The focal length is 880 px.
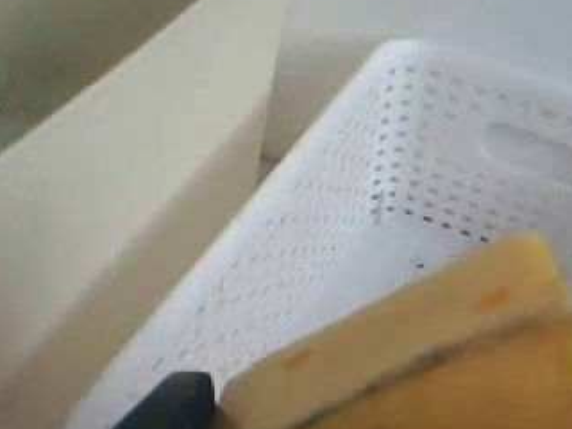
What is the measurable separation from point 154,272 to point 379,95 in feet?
0.356

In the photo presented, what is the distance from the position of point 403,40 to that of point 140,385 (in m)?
0.180

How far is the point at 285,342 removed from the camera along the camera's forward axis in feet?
1.074

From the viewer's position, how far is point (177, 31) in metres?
0.226

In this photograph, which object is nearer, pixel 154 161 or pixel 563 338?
pixel 563 338

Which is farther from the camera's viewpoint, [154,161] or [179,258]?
[179,258]

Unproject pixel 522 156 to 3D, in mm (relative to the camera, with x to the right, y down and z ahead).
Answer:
(93, -23, 338)

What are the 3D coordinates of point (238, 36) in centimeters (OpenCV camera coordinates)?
(-1.4, -5.5, 27.2)

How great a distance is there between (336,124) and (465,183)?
82 millimetres

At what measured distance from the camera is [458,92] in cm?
33.2

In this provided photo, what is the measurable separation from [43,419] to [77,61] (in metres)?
0.204

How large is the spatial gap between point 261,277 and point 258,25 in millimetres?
81

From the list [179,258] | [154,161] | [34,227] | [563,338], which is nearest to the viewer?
[563,338]

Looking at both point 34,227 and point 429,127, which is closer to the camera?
point 34,227

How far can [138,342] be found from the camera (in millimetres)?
221

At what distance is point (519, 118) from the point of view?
32.6 centimetres

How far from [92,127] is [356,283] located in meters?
0.167

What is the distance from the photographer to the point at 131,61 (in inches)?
8.34

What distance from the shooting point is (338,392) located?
9.8 centimetres

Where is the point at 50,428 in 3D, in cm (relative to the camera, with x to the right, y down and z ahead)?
(-6.8, 6.2, 27.1)

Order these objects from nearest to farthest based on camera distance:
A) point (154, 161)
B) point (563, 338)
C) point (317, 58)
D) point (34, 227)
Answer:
point (563, 338) < point (34, 227) < point (154, 161) < point (317, 58)

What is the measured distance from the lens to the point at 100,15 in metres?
0.396

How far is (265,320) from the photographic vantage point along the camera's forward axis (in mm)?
298
